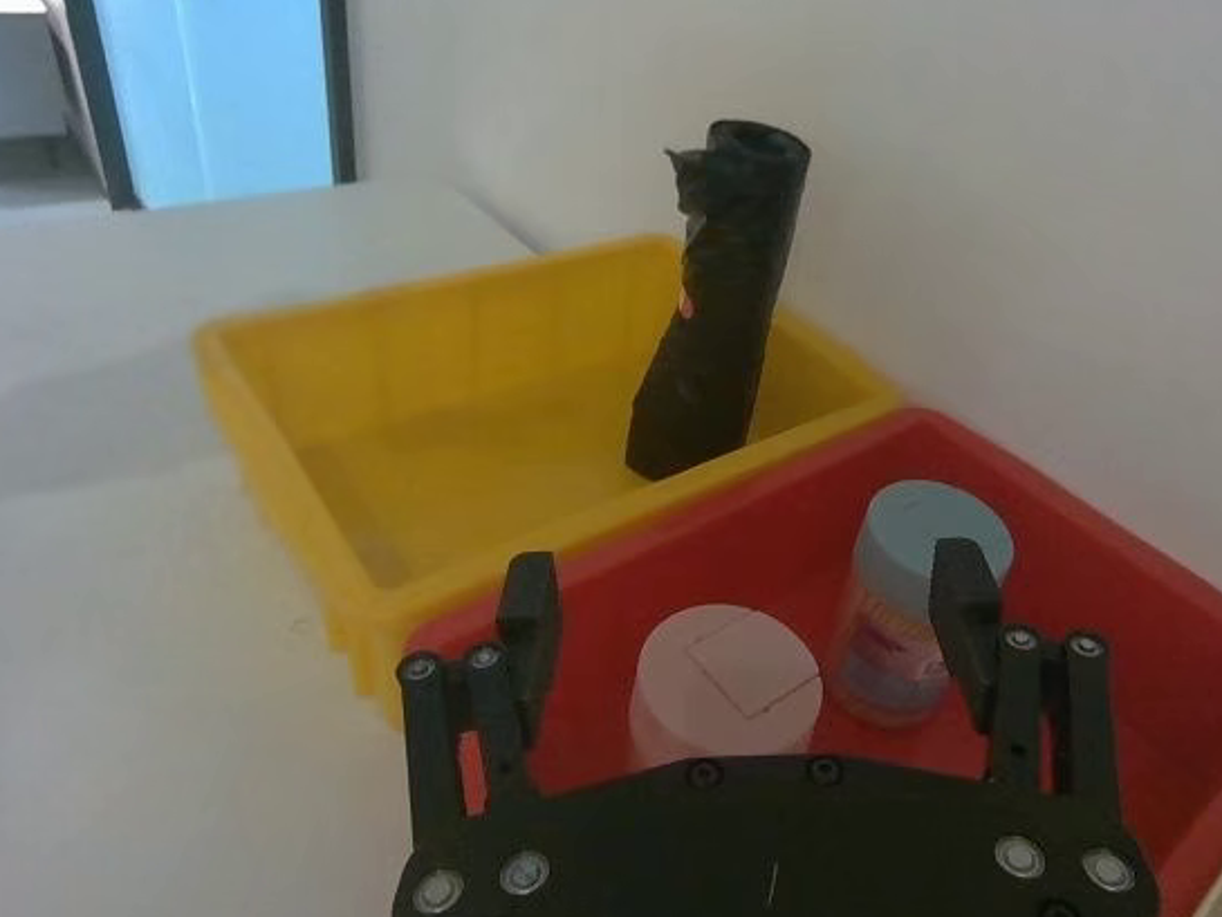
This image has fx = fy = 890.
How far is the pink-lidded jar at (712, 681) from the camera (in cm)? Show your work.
Real span ≈ 4.7 cm
Edges: (635, 689), (816, 672)
Span in the image = √((816 - 635)² + (689 - 672)²) = 182 px
Depth = focal length · real span / span in the image = 890 · 4.7 / 182 = 23.0 cm
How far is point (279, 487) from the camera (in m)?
0.29
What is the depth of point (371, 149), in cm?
80.6
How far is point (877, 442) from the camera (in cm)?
35.0
